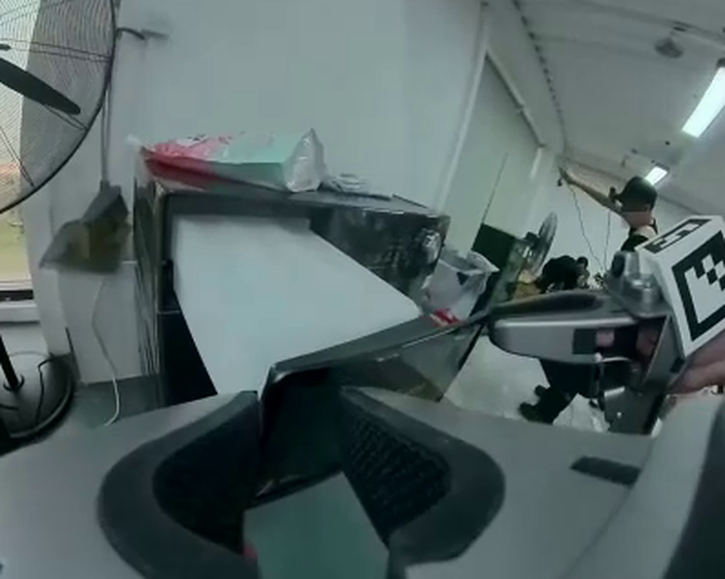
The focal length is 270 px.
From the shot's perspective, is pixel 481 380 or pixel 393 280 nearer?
pixel 393 280

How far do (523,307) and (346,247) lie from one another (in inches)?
9.31

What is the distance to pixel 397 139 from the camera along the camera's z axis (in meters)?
1.433

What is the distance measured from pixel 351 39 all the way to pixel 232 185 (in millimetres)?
1151

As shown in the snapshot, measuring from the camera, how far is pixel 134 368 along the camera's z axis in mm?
763

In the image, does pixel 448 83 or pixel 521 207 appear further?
pixel 521 207

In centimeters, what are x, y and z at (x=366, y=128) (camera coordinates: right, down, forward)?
(4.7, -78.0, 123.6)

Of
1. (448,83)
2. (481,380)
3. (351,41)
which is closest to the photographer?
(351,41)

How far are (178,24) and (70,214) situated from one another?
687 mm

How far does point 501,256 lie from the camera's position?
8.235 feet

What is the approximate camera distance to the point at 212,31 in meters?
0.566

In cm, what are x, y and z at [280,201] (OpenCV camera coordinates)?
(-9.0, -10.0, 29.1)

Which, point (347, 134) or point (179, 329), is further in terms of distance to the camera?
point (347, 134)

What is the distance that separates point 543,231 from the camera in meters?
3.150

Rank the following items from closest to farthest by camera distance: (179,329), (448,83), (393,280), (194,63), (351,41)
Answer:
(179,329) → (393,280) → (194,63) → (351,41) → (448,83)

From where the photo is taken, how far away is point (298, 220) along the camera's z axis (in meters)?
0.335

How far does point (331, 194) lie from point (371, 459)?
38.5 cm

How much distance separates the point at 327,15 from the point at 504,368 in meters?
2.767

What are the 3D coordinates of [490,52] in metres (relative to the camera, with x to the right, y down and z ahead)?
(1.234, -1.969, 1.891)

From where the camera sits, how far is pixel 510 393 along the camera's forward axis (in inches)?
84.10

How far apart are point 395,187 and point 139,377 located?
64.08 inches

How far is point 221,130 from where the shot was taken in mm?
766

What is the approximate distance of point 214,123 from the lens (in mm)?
735
